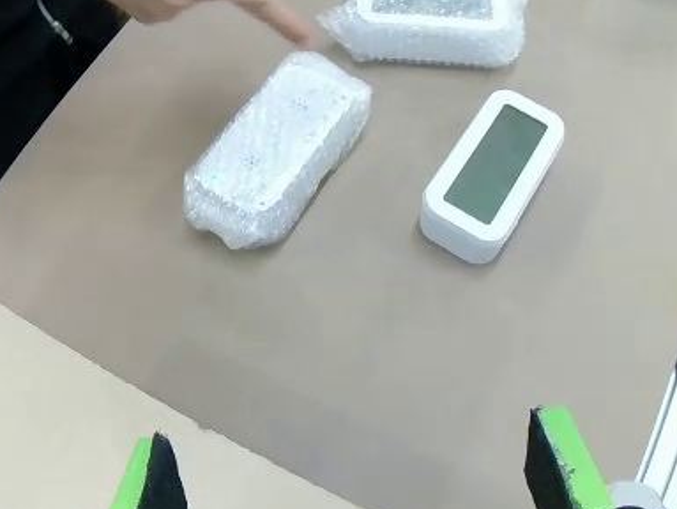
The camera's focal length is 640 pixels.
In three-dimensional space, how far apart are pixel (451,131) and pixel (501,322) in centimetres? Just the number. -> 17.5
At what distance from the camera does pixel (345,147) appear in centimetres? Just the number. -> 52.4
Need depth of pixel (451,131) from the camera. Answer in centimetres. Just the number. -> 54.6
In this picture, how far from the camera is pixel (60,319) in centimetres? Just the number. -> 48.4
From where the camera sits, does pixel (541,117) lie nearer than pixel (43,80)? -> yes
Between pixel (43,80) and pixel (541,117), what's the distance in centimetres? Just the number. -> 53.8
